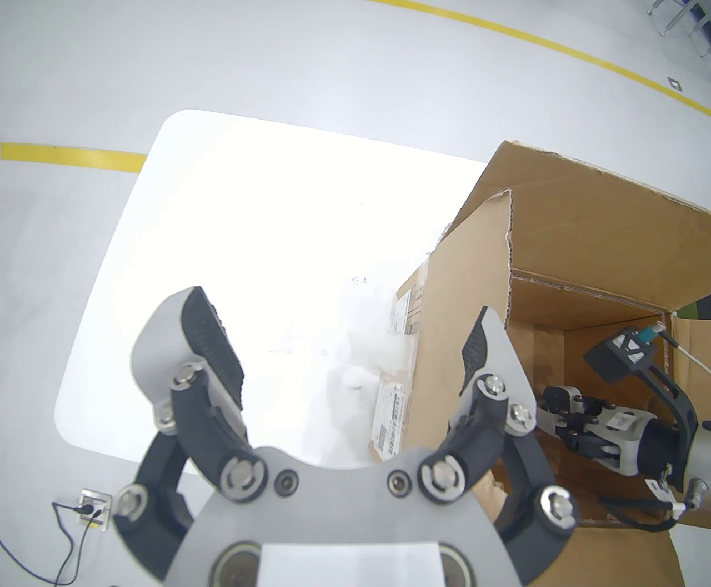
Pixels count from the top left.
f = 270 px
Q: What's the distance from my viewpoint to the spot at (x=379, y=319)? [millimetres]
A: ~419 millimetres
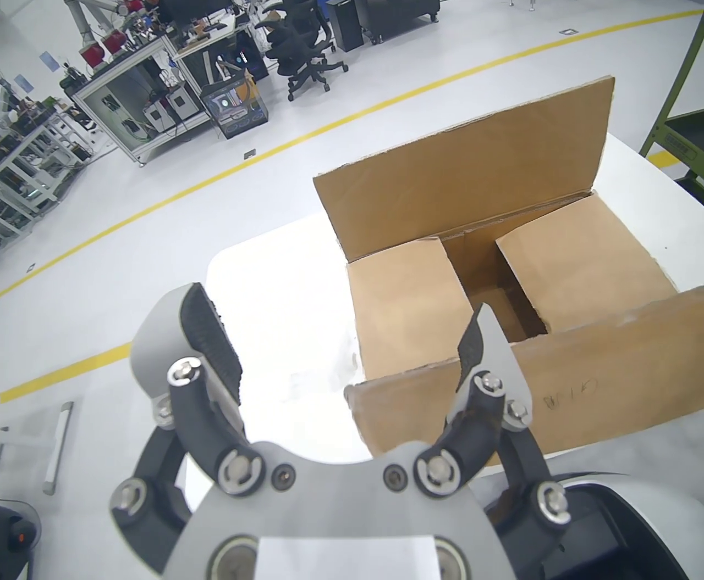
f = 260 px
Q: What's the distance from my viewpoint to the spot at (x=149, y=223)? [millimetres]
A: ~2222 millimetres
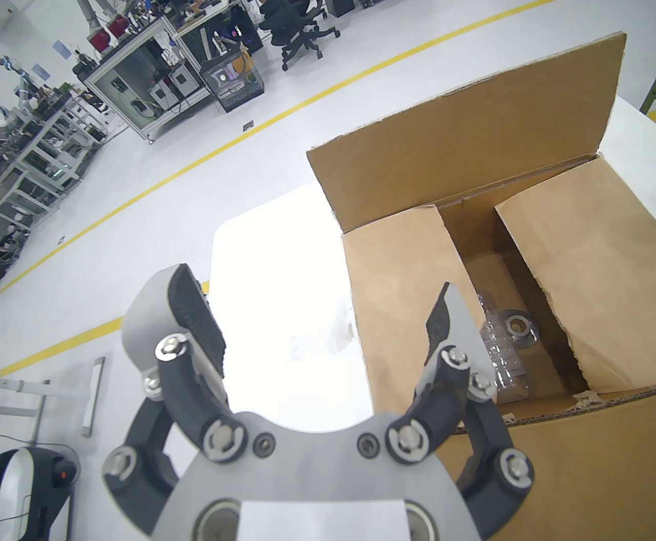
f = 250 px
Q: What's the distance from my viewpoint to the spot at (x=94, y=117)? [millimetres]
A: ~3890 millimetres
